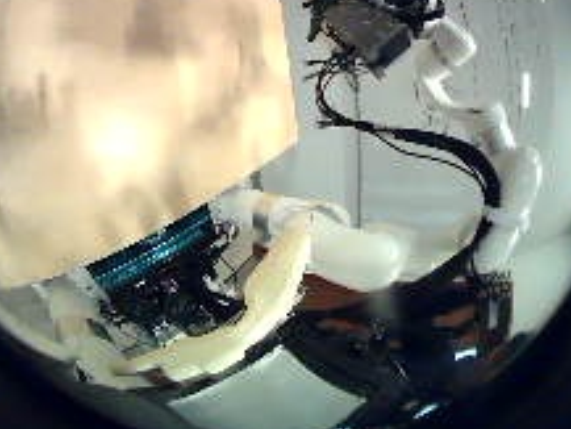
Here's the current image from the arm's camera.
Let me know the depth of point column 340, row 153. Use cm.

119.8 cm

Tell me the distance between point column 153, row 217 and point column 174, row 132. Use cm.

16.9 cm

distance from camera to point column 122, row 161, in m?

0.270 m

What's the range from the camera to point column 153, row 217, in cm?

36.1 cm

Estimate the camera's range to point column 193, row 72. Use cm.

30.1 cm

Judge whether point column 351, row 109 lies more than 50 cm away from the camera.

Yes

